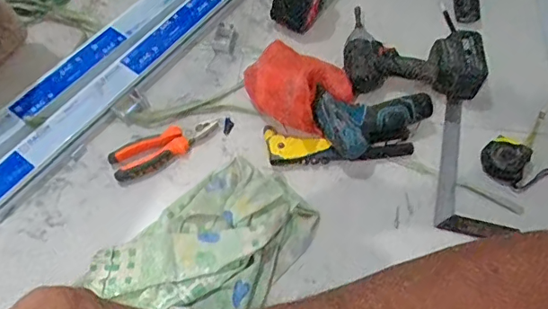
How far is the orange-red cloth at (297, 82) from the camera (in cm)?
90.3
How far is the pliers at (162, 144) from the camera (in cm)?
89.0
